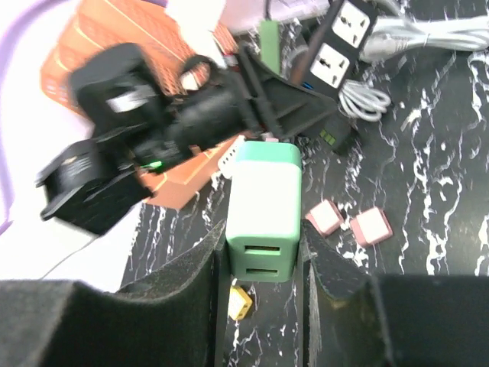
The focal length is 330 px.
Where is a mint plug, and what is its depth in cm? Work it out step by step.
Position in the image: (263, 199)
Edges: (260, 281), (267, 141)
Apparent size = √((267 − 260)² + (281 − 141)²) = 140 px
True size ≈ 5.8 cm
Distance from the camera = focal length × true size / apparent size = 330 × 5.8 / 140 = 13.7 cm
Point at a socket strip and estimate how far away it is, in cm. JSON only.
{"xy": [338, 42], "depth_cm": 42.5}
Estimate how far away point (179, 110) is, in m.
0.31
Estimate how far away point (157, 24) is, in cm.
69.2
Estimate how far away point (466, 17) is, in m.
0.47
